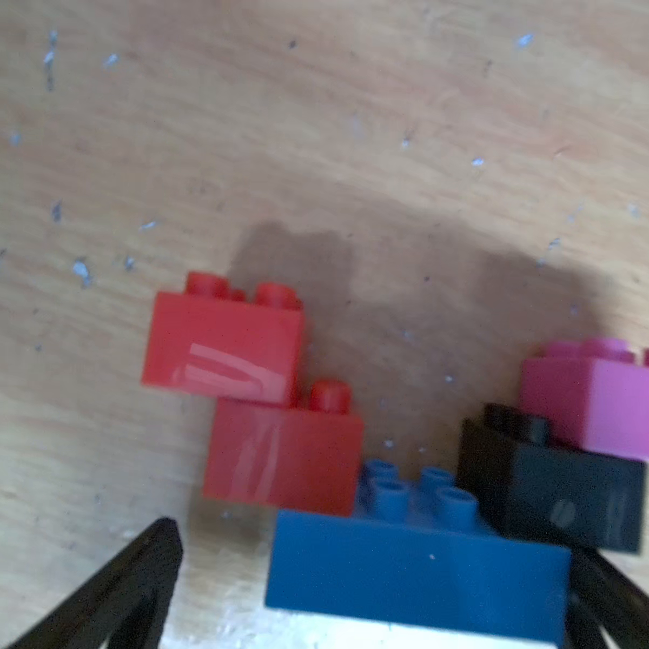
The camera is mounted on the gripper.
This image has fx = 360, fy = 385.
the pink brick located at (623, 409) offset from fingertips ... right: 0.062 m / up: 0.036 m / forward: 0.003 m
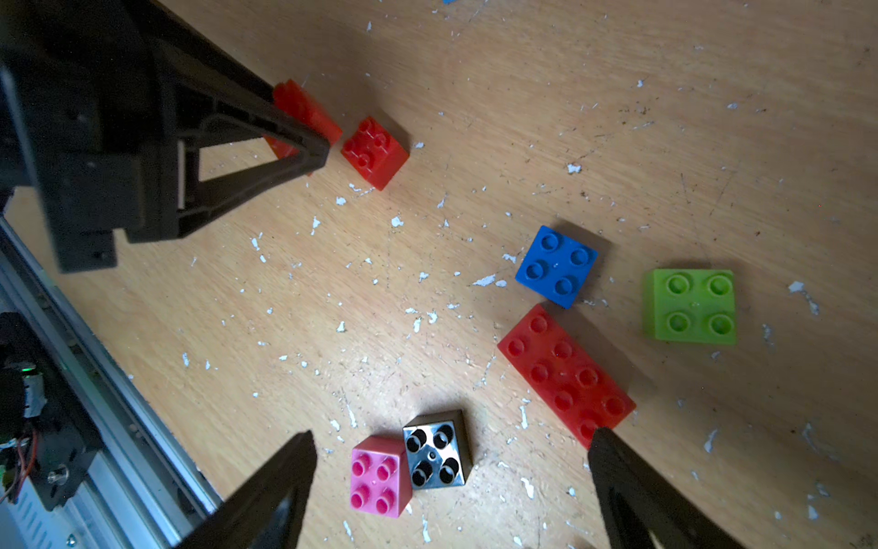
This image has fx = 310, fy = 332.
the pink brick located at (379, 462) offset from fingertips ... left: 0.037 m / down: 0.082 m / forward: 0.050 m
